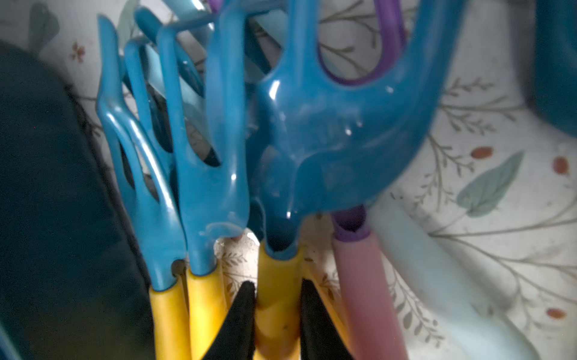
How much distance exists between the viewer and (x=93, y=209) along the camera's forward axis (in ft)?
0.37

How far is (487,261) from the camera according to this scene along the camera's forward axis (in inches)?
3.98

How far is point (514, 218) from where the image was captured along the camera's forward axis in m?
0.10

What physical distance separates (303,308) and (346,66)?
0.10 m

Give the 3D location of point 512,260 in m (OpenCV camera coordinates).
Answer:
(0.114, 0.039, 0.099)

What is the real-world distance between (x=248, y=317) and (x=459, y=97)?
12.5 cm

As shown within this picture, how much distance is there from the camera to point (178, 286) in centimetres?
12.0

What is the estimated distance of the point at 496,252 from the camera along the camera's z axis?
10.0 centimetres

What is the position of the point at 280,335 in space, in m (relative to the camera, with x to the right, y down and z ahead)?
(0.001, 0.057, 0.077)

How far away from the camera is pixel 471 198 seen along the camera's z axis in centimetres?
9.9

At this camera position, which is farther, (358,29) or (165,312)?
(165,312)

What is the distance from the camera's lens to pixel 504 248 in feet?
0.32

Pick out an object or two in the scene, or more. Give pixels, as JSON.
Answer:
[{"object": "rake", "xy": [312, 140]}]

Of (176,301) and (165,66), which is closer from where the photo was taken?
(165,66)

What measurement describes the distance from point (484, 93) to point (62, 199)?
0.20m

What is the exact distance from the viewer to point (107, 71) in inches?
3.15

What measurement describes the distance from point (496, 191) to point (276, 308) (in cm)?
11.4

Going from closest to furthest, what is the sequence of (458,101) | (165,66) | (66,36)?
(165,66) < (458,101) < (66,36)
